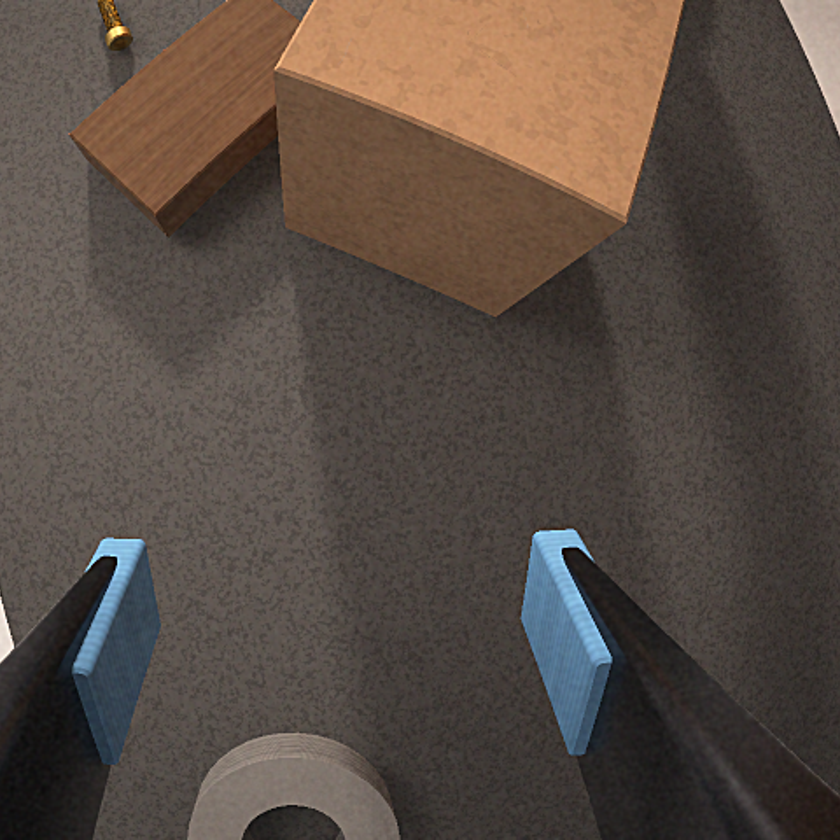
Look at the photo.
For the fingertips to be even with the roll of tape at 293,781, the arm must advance 0.036 m.
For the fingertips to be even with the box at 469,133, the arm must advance 0.033 m.
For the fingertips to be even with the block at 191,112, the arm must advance 0.115 m.
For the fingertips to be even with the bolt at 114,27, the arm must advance 0.145 m.
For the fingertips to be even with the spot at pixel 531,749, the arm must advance 0.055 m.
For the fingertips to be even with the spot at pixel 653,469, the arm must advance 0.095 m.
